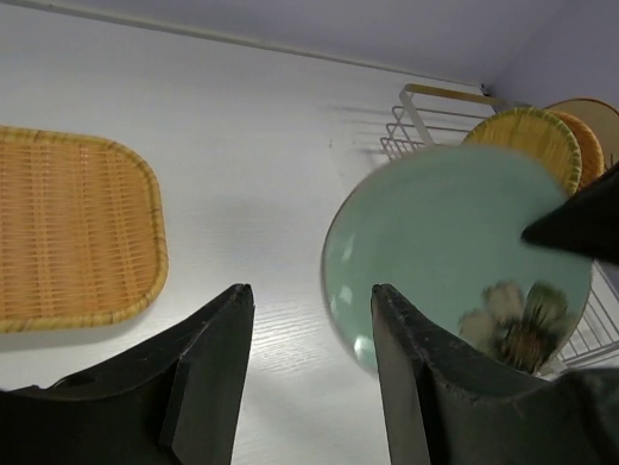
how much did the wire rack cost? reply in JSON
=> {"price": null, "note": "can't tell the rack's price from a photo"}
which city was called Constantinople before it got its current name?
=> Istanbul was formerly called Constantinople.
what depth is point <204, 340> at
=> 9.6 centimeters.
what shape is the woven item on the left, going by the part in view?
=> It looks rectangular with rounded corners.
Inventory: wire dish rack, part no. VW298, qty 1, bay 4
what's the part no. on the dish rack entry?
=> VW298
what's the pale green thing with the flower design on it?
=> It's a plate.
